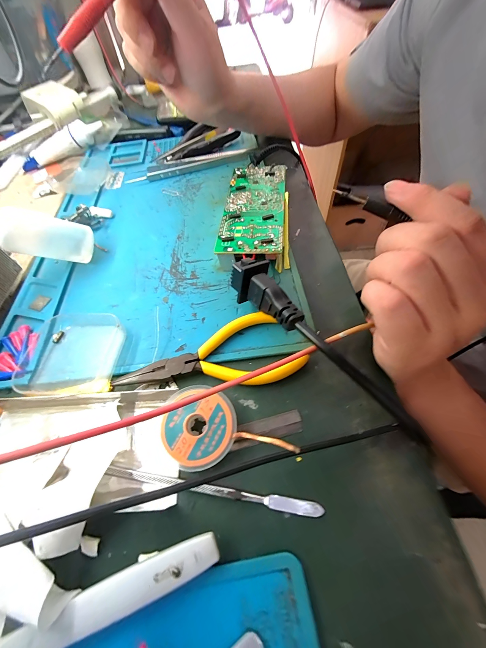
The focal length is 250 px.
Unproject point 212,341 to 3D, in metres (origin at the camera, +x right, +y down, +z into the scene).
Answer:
(-0.022, 0.013, 0.181)

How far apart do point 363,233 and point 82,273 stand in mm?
1252

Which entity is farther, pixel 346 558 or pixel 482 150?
pixel 482 150

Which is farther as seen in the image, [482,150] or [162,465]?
[482,150]

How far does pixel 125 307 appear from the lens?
21.3 centimetres

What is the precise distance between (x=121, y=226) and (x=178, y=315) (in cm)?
14.6

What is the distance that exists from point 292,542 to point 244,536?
24 millimetres

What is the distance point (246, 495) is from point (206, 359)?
0.084 metres

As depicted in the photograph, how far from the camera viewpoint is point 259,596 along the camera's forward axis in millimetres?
114

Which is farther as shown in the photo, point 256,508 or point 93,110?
point 93,110

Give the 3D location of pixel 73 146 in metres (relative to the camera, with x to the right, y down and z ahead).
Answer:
(-0.242, -0.252, 0.361)

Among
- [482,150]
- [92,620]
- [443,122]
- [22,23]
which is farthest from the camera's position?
[22,23]

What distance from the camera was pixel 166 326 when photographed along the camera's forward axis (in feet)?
0.657

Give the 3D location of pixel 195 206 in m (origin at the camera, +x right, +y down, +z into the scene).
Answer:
(-0.053, -0.132, 0.284)

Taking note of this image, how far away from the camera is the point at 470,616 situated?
107 millimetres

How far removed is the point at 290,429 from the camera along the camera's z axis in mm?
154

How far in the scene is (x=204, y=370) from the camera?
0.567 feet

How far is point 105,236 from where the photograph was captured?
0.268m

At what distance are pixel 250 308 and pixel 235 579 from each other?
0.509 feet

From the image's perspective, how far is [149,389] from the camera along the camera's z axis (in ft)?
0.571

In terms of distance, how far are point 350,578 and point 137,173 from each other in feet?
1.377

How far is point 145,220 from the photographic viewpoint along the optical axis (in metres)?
0.277

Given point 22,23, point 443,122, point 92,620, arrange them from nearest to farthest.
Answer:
1. point 92,620
2. point 443,122
3. point 22,23
